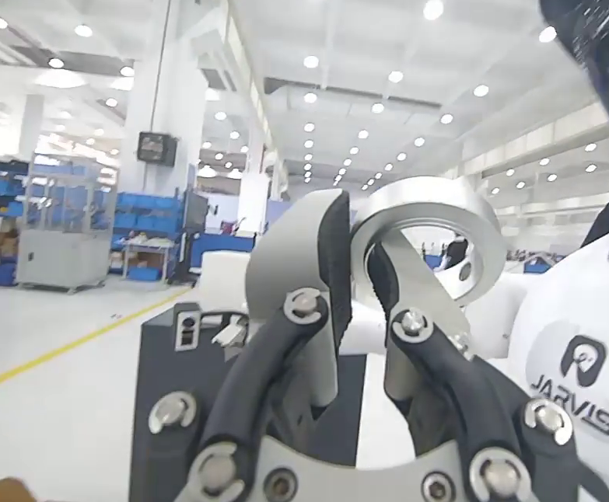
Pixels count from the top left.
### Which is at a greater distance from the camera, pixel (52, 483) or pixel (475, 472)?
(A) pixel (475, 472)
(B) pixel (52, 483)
(B) pixel (52, 483)

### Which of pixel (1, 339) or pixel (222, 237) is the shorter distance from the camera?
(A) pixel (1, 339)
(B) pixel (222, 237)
(A) pixel (1, 339)

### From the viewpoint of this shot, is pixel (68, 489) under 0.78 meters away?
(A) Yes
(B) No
(B) No

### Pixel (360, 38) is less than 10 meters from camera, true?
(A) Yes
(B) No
(A) Yes

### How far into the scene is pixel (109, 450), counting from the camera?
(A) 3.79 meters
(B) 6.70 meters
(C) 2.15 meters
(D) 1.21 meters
(C) 2.15 meters

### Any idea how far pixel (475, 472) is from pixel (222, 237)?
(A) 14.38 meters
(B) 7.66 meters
(B) 7.66 meters

